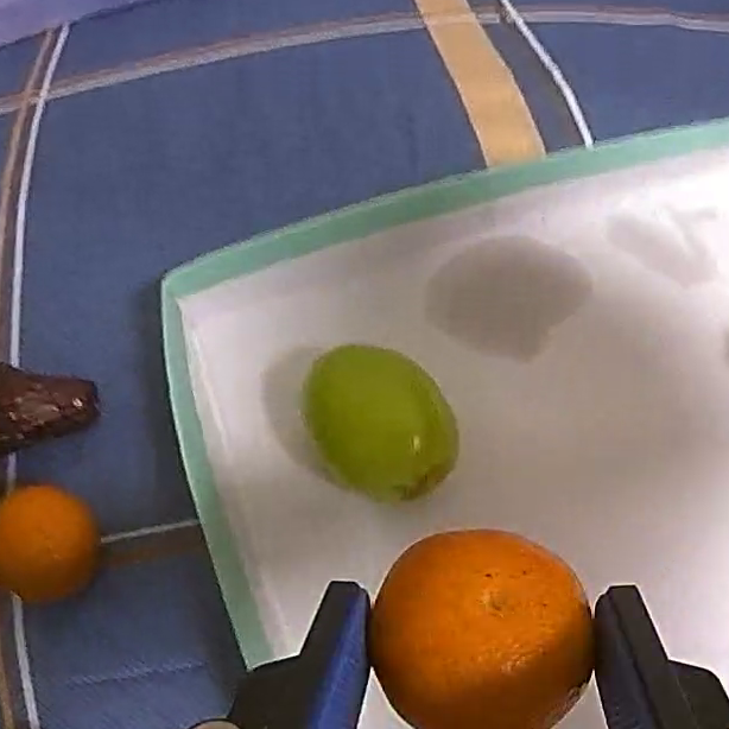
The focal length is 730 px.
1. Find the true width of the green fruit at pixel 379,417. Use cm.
3.7 cm
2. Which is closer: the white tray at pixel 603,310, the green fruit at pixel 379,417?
the green fruit
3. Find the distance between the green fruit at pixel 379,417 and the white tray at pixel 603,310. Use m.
0.099 m
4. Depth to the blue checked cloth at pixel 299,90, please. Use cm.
28.3 cm
